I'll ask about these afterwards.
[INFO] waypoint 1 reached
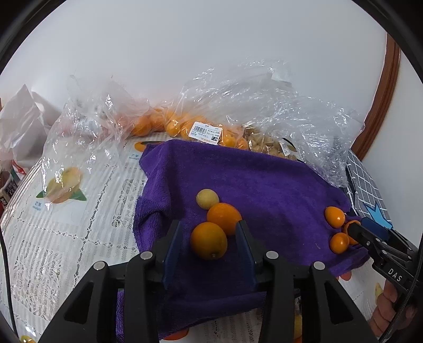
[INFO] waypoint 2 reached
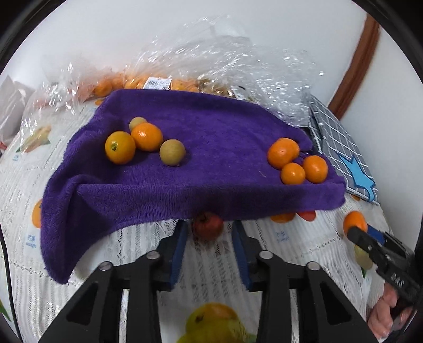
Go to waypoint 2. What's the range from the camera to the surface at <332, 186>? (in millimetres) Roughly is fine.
166 mm
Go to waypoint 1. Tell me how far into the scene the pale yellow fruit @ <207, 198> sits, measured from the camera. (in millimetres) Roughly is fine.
173 mm
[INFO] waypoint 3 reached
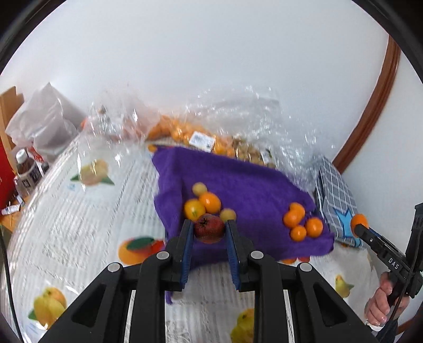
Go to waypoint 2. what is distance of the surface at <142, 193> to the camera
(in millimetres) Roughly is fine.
102 mm
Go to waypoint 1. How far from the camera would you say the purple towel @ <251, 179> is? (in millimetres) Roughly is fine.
252 mm
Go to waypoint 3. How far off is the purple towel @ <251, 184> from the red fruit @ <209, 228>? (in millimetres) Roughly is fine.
259 mm
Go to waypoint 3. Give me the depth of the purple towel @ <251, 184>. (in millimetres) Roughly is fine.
353 mm
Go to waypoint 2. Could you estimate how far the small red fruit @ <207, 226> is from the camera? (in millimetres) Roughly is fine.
117 mm
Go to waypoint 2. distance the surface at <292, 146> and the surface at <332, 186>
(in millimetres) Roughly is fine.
77 mm
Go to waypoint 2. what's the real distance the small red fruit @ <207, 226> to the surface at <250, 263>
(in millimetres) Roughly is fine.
50 mm
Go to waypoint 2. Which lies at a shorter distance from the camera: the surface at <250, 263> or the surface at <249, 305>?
The surface at <250, 263>
